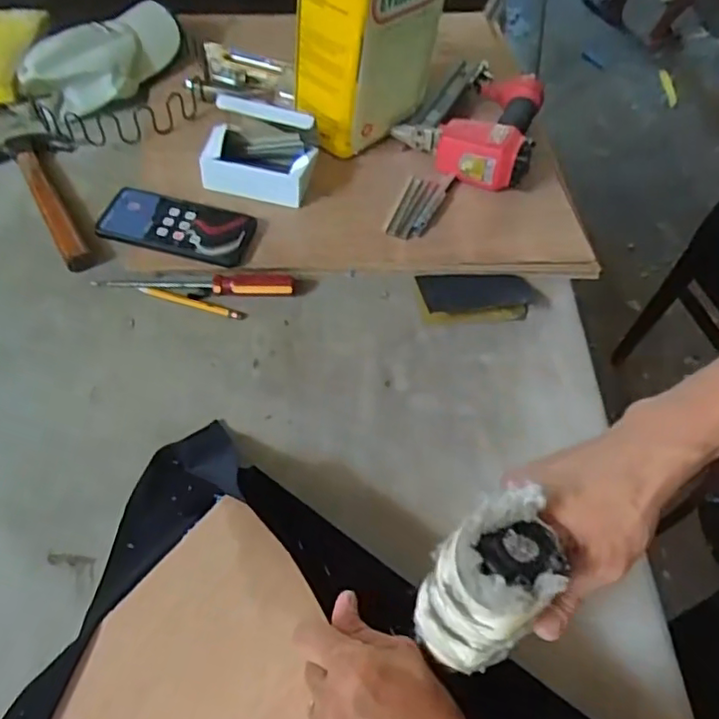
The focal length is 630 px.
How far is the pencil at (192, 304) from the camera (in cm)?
67.3
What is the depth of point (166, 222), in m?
0.69
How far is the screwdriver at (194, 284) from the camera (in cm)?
67.9
